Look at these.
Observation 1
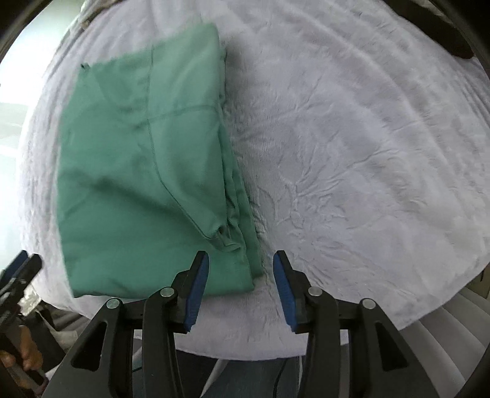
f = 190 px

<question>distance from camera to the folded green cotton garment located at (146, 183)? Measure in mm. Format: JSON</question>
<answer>{"result_mm": 137}</answer>
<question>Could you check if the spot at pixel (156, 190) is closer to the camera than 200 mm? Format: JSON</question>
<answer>{"result": true}</answer>
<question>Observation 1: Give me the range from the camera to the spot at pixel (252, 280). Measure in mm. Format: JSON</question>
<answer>{"result_mm": 145}</answer>
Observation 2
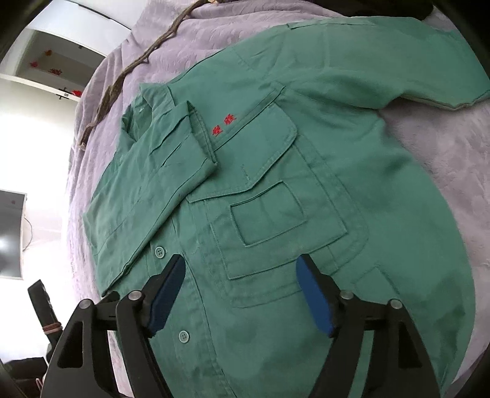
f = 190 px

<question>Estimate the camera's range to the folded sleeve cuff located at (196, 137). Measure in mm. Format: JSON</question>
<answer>{"result_mm": 214}</answer>
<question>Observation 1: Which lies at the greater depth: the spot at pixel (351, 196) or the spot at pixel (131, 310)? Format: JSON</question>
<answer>{"result": "spot at pixel (351, 196)"}</answer>
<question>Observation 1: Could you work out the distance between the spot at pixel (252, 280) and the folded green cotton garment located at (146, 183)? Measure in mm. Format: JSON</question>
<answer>{"result_mm": 115}</answer>
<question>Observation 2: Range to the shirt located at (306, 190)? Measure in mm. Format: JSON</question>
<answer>{"result_mm": 142}</answer>
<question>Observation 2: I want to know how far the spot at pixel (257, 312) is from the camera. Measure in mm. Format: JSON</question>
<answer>{"result_mm": 133}</answer>
